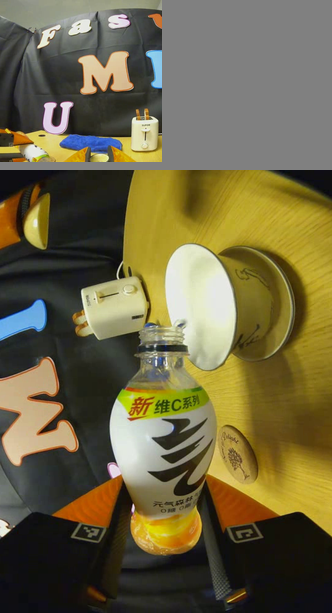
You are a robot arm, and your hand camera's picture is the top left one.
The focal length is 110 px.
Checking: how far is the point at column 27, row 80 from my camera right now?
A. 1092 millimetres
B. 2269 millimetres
A

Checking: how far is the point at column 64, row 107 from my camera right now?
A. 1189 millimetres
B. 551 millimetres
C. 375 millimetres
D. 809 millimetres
D

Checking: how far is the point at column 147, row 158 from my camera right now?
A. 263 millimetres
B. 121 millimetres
A

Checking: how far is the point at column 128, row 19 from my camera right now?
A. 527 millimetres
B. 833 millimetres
B

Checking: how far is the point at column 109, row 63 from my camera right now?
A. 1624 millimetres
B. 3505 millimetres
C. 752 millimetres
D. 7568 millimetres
C

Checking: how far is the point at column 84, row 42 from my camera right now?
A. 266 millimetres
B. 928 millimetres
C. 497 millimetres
B

